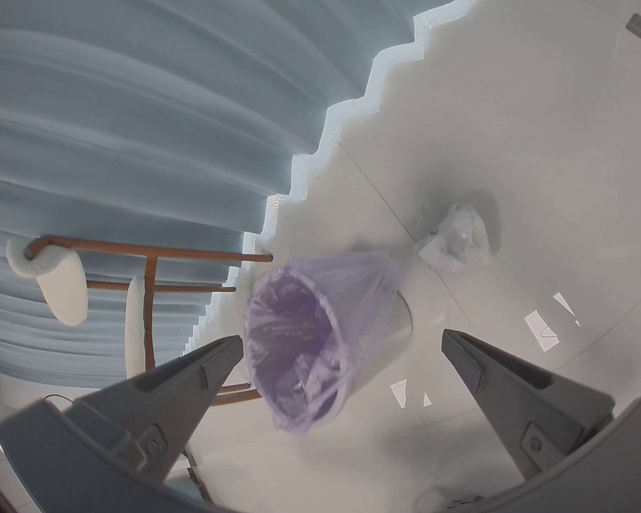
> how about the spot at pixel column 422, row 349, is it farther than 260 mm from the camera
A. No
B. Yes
B. Yes
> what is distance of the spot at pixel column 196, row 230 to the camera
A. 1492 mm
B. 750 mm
B. 750 mm
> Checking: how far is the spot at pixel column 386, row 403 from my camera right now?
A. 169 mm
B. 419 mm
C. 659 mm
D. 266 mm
B. 419 mm
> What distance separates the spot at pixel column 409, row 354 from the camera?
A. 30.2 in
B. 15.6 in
B. 15.6 in
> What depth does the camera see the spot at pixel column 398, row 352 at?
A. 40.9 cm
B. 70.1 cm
A. 40.9 cm
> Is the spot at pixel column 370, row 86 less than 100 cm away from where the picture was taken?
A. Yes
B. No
A. Yes
